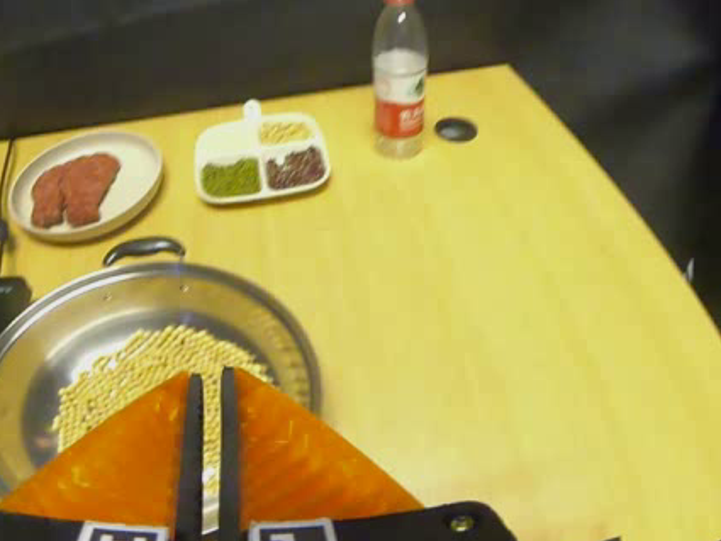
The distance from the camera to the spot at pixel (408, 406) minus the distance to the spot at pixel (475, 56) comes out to -11.6 inches.
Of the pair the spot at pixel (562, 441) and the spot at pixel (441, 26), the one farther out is the spot at pixel (441, 26).
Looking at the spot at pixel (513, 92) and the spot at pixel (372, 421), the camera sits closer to the spot at pixel (372, 421).
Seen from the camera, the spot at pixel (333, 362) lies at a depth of 18.5 inches.
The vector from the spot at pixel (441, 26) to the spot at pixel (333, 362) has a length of 20.8 inches.
